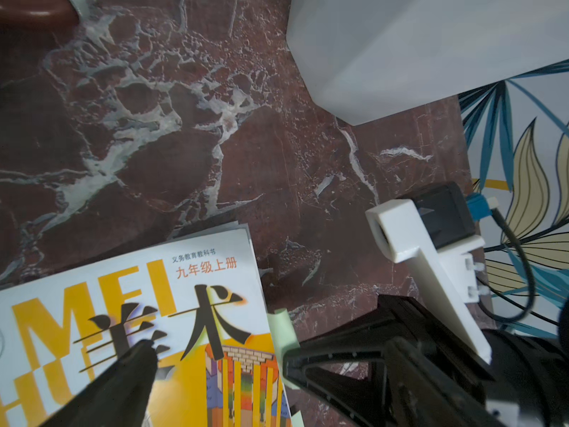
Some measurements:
Prompt: Along the viewing direction, how far away is the spot at pixel (342, 43)? Round it.
Response: Approximately 0.20 m.

Prompt: Quick one: depth of the spot at pixel (496, 33)? Round it.
Response: Approximately 0.14 m.

Prompt: distance from camera to the spot at pixel (197, 382)? Round it.
Response: Approximately 0.15 m.

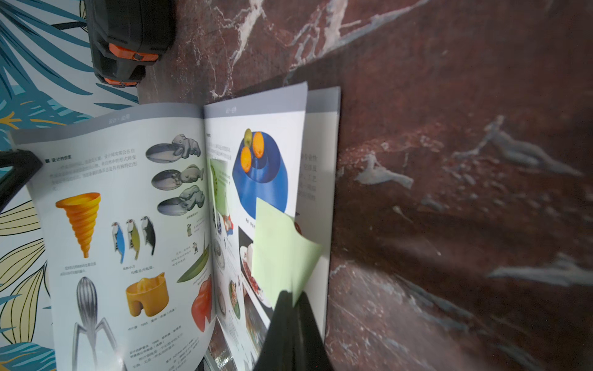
Prompt: Along the viewing direction, how far away is the spot at pixel (178, 215)? Round it.
Response: Approximately 0.20 m.

Prompt: Quick one: depth of the spot at pixel (499, 163)? Round it.
Response: Approximately 0.07 m.

Prompt: distance from camera to the spot at pixel (133, 288)? Round it.
Response: Approximately 0.18 m.

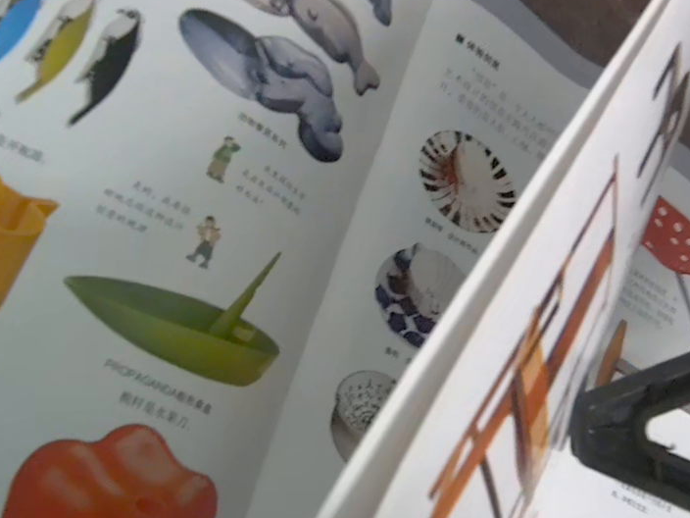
Prompt: Along the viewing direction, how far away is the spot at pixel (520, 121)? Round it.
Response: Approximately 0.24 m.

Prompt: Quick one: depth of the spot at pixel (637, 376)? Round it.
Response: Approximately 0.15 m.

Prompt: distance from camera to the spot at pixel (201, 436)? Round it.
Response: Approximately 0.16 m.

